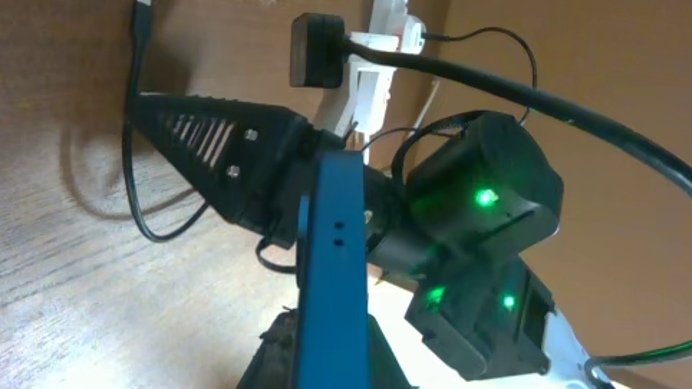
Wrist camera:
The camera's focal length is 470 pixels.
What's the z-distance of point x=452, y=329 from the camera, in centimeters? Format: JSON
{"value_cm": 27.8}
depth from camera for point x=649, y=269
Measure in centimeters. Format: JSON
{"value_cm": 84.2}
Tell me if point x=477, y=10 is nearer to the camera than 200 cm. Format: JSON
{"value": true}
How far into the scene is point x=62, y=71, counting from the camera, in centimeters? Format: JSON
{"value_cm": 22.0}
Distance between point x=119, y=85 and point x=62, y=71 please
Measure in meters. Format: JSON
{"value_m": 0.036}
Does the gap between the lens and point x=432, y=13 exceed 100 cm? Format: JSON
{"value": false}
